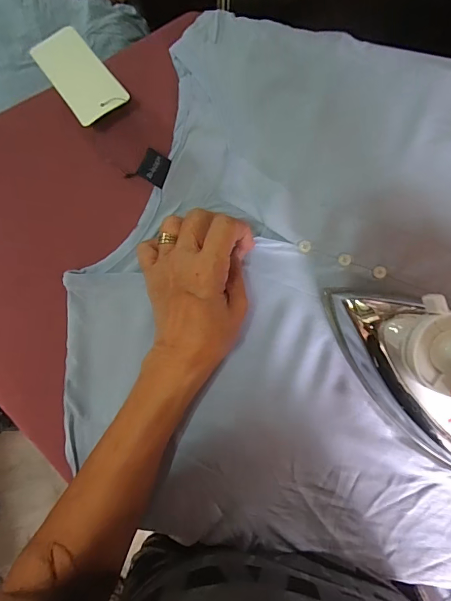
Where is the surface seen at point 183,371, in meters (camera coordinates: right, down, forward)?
(-0.031, 0.052, 0.285)

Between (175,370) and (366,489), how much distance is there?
0.207 metres

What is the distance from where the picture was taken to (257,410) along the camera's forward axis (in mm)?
339

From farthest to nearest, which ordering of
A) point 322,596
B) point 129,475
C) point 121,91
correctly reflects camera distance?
point 121,91 > point 129,475 > point 322,596

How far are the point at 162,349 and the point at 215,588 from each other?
152 millimetres

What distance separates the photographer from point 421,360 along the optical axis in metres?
0.236

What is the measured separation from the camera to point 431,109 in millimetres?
339

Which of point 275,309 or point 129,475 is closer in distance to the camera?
point 129,475

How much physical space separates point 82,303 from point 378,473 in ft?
0.985

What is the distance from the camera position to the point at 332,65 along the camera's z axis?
330 millimetres

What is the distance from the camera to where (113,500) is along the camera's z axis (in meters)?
0.280

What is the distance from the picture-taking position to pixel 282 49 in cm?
33.2

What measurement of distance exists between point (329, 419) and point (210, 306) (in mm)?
156

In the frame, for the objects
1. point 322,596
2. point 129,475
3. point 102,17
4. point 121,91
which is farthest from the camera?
point 102,17

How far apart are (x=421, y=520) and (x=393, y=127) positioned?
34.7cm

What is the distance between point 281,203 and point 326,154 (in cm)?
5.6

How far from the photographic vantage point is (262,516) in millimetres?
343

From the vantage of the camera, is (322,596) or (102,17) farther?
(102,17)

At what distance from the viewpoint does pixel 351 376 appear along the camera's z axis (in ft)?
1.114

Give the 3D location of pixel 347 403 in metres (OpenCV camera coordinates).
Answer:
(0.108, 0.091, 0.339)

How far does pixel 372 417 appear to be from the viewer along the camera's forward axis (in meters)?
0.337

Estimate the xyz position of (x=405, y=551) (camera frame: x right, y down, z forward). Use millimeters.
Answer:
(160, 223, 342)

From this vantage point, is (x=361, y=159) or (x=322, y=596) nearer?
(x=322, y=596)
